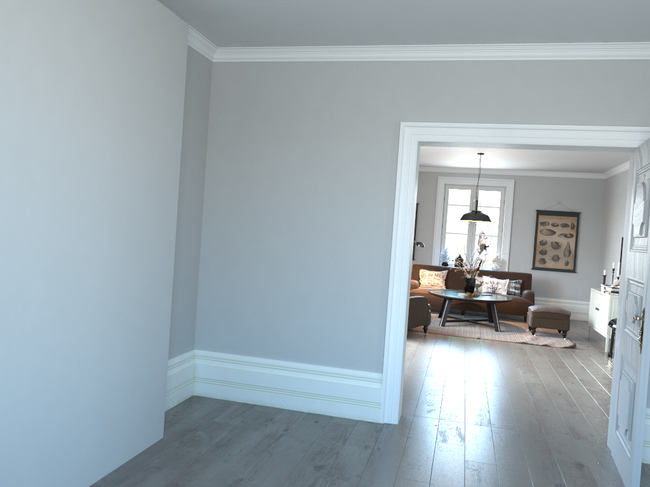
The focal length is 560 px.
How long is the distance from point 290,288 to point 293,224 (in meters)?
0.50

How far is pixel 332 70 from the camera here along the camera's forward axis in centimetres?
423

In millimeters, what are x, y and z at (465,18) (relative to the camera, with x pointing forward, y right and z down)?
(3446, 861, -1359)

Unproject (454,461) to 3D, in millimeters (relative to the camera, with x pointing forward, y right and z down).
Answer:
(3505, 804, 1380)

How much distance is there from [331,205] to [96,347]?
6.60 ft

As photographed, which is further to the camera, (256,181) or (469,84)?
(256,181)

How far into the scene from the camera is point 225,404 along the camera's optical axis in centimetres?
430

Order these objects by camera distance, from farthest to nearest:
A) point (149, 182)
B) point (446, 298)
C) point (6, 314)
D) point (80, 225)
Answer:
point (446, 298), point (149, 182), point (80, 225), point (6, 314)

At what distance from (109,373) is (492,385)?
3.71 meters

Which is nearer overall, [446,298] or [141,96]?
[141,96]

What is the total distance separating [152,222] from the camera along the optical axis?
326 cm

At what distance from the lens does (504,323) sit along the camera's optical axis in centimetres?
932

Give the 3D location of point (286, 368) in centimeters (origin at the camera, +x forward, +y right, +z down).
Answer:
(431, -29, 98)

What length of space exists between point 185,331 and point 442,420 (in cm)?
208

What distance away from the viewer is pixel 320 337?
14.0 feet

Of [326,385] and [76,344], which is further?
[326,385]

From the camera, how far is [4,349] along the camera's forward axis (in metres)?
2.27

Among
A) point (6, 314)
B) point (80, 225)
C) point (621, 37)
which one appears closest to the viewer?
point (6, 314)

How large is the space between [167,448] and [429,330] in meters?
5.34

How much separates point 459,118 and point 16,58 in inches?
111

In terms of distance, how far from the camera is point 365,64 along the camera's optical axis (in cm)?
417

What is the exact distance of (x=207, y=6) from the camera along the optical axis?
140 inches

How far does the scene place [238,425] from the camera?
3.86m
